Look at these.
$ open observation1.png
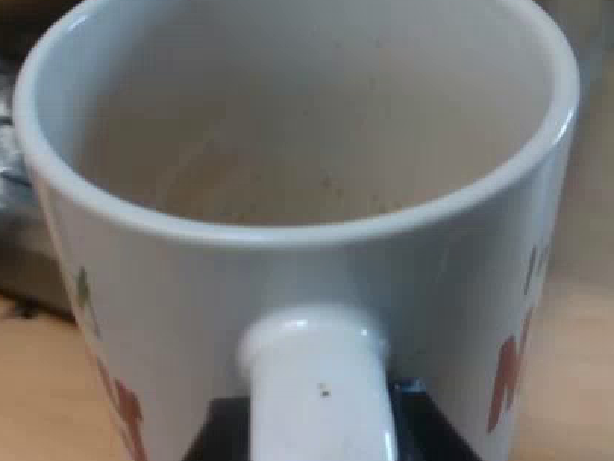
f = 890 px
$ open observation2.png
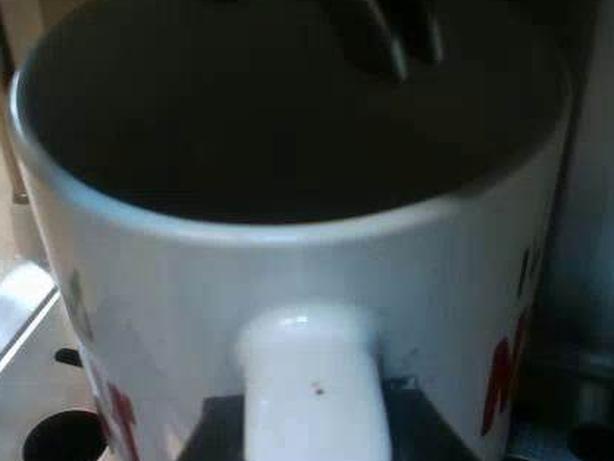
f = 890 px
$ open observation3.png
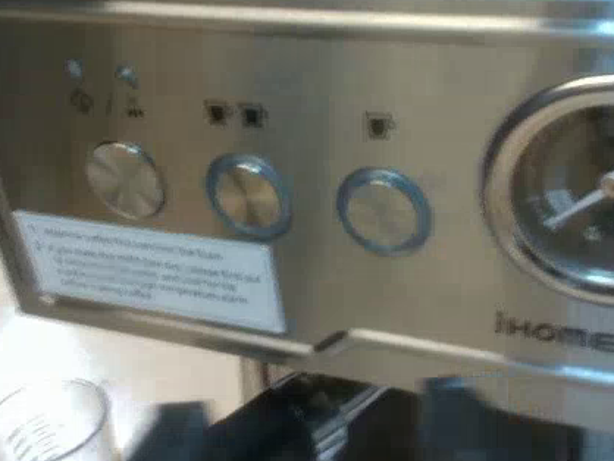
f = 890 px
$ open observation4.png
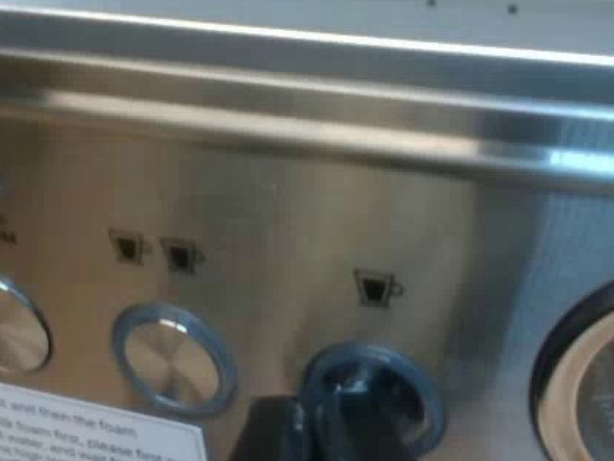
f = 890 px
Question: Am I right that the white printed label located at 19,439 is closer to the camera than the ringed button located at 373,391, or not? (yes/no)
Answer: No.

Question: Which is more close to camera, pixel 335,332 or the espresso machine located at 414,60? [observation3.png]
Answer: espresso machine located at 414,60

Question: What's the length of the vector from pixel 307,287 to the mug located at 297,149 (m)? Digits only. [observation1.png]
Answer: 0.078

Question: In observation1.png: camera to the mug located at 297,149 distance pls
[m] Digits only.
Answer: 0.184

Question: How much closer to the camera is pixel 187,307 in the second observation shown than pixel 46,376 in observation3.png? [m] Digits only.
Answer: 0.450

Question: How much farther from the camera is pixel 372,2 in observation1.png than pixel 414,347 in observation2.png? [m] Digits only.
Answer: 0.043

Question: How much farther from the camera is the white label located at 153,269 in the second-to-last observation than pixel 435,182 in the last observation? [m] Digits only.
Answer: 0.115

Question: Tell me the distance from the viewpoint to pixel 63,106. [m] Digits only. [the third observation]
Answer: 0.199

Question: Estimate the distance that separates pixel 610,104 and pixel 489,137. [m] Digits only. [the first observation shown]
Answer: 0.395

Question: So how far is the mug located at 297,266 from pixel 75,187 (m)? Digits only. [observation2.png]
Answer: 0.031

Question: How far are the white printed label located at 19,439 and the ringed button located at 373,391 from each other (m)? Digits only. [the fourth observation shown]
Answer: 0.069

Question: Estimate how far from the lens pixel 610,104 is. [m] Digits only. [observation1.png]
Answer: 0.520

